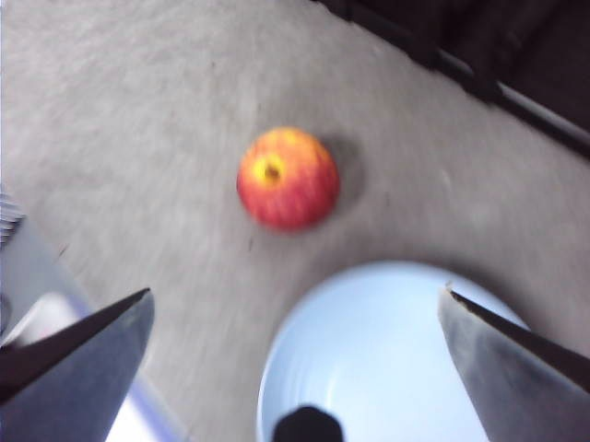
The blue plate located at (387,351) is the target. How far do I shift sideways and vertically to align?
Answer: right by 6 cm and down by 13 cm
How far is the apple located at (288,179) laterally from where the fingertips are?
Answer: left by 1 cm
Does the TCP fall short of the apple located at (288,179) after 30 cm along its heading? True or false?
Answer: false
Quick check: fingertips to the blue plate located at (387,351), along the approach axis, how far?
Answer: approximately 13 cm
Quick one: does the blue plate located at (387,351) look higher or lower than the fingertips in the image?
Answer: lower
